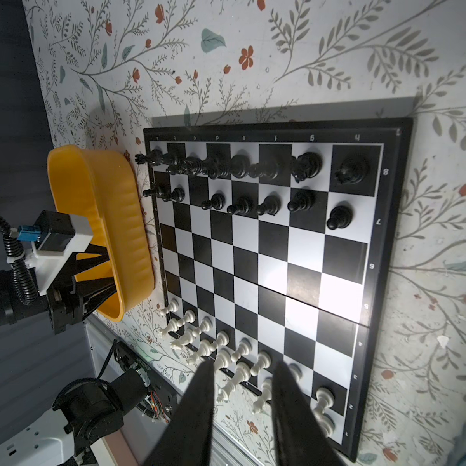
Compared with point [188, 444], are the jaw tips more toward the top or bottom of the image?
top
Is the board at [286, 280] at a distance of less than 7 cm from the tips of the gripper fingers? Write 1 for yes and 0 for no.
0
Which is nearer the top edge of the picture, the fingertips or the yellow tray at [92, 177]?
the yellow tray at [92, 177]
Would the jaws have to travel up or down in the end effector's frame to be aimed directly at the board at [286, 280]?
down
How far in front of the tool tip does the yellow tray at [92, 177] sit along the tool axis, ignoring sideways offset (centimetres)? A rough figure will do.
26
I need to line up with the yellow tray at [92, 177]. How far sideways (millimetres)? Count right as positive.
-184
